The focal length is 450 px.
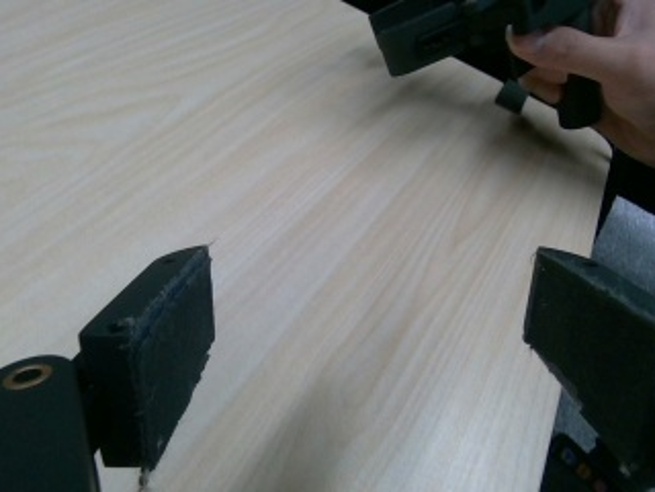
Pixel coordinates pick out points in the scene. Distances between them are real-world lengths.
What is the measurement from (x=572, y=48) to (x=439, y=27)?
0.066m

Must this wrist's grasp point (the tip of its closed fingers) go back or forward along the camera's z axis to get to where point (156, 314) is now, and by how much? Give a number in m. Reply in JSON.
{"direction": "back", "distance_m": 0.042}

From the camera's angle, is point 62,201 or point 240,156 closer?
point 62,201

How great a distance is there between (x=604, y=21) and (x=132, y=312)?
0.292 m

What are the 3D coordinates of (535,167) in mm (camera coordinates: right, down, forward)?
(136, -51, 288)

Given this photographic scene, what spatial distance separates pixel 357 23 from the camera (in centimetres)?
36.6

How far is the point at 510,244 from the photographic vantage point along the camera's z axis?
232 millimetres

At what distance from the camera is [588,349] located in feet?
0.258

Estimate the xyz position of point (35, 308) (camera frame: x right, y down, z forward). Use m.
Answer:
(-0.101, 0.022, 0.154)

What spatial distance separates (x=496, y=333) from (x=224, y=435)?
121 mm

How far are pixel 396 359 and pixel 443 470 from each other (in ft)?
0.136

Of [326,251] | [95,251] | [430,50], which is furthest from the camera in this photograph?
[430,50]

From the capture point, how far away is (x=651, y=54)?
21.3 centimetres

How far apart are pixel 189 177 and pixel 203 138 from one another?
1.20 inches

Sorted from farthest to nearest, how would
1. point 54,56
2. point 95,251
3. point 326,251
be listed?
point 54,56 → point 326,251 → point 95,251

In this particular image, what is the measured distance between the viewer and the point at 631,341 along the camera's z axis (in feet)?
0.227

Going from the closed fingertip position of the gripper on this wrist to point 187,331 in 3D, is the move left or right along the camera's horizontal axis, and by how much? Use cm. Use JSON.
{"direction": "left", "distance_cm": 3.7}

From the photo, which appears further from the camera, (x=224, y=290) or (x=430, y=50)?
(x=430, y=50)

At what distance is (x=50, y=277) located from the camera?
0.162 meters

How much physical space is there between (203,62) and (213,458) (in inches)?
9.07

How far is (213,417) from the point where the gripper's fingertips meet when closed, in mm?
75

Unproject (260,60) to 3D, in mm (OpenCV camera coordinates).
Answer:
(-44, -122, 293)

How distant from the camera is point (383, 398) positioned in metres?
0.162

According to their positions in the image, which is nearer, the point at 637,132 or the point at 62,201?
the point at 62,201

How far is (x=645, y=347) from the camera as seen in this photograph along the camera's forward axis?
66 mm

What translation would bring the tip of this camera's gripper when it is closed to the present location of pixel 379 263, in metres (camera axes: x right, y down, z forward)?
(0.013, 0.000, 0.090)

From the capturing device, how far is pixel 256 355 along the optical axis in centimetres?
16.1
